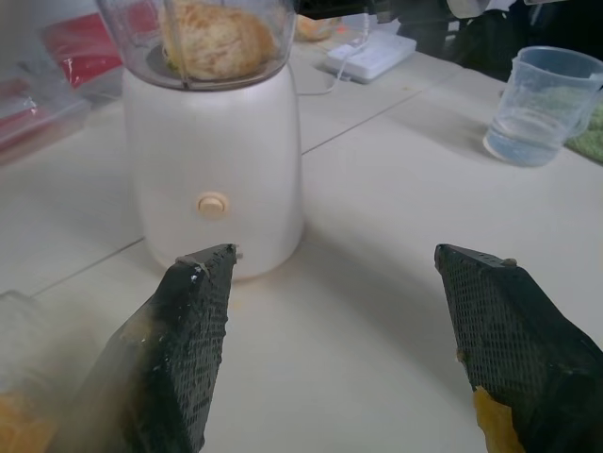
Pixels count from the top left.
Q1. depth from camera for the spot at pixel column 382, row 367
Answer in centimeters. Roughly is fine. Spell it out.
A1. twenty-four centimetres

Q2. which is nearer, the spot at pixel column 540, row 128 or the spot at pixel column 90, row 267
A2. the spot at pixel column 90, row 267

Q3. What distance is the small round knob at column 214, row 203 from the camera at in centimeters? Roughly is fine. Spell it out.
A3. twenty-four centimetres

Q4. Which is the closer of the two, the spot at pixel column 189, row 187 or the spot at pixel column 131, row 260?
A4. the spot at pixel column 189, row 187

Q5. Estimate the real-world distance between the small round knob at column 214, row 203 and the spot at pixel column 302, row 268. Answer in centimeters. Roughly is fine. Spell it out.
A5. ten centimetres

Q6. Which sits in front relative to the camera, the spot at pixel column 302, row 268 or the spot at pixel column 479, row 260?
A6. the spot at pixel column 479, row 260

